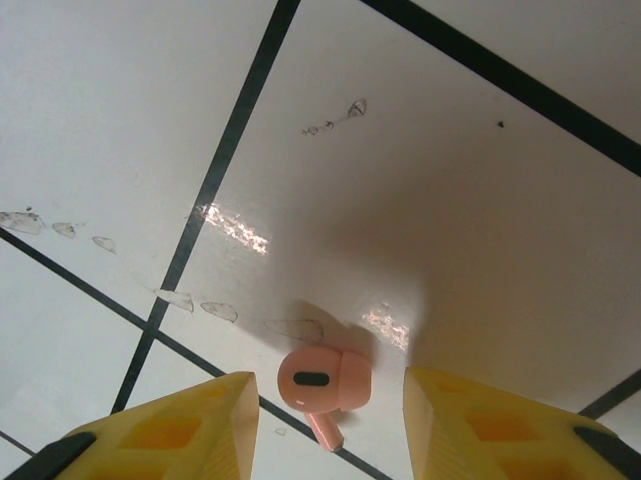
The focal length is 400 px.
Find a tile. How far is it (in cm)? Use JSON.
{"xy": [214, 310], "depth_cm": 10.5}
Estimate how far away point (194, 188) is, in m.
0.091
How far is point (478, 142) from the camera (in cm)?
7.2
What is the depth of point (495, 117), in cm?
7.0
